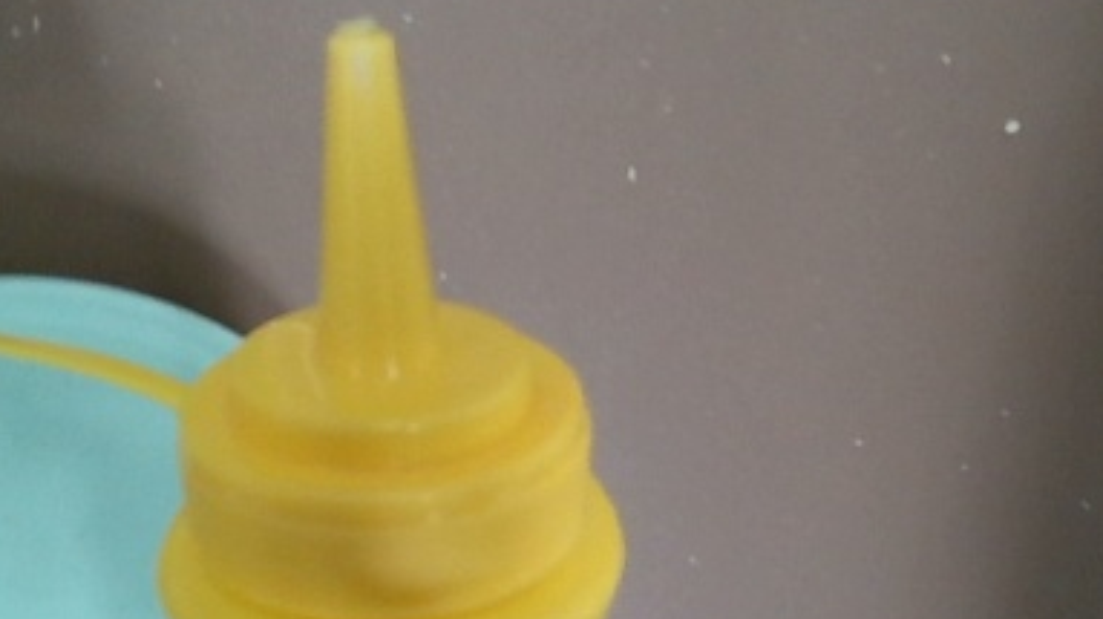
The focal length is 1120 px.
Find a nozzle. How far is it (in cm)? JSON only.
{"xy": [355, 332], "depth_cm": 11.4}
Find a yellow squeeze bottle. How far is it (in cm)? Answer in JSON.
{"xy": [393, 562], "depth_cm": 11.7}
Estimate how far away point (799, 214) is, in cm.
34.5
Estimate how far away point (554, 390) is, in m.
0.12
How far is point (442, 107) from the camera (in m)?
0.30
